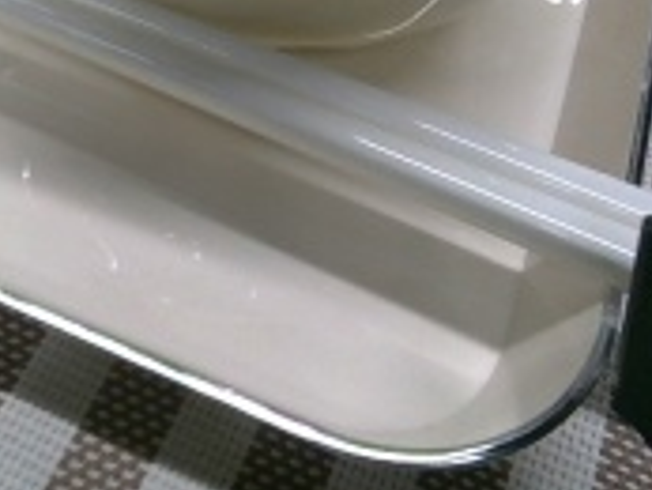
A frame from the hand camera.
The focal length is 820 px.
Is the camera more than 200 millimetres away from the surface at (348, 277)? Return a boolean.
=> False
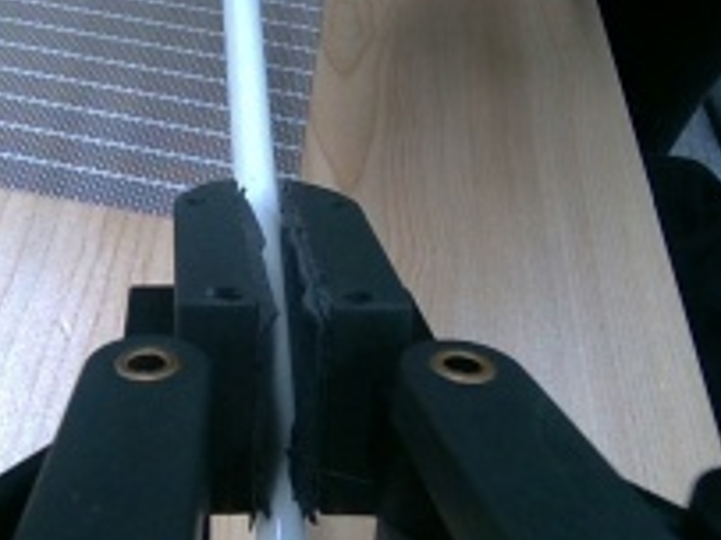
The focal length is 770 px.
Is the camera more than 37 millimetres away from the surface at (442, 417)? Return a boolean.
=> True
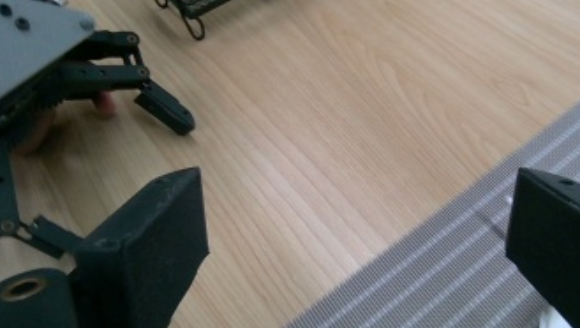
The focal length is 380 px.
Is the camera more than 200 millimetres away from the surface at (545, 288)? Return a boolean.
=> False
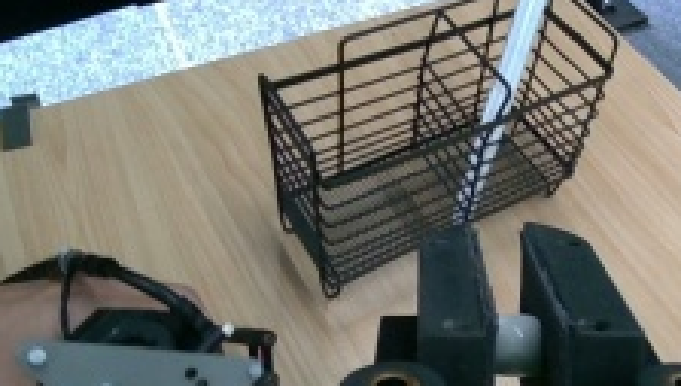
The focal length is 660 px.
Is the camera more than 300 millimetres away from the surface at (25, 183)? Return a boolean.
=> True
